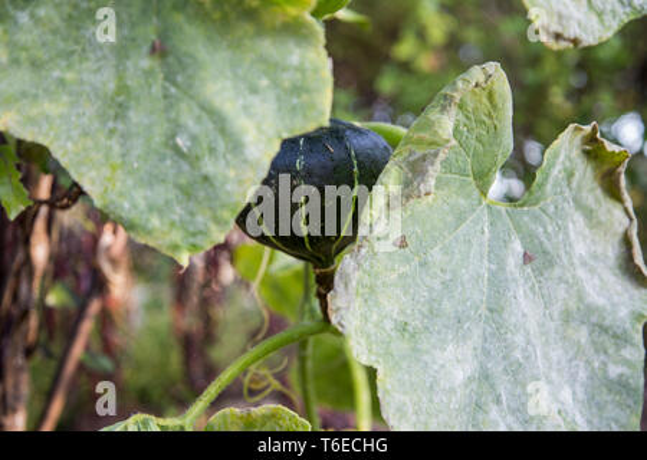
- object width the brown branch near x=69, y=364: 2 cm
- breadth of the squash stem near x=249, y=361: 1 cm
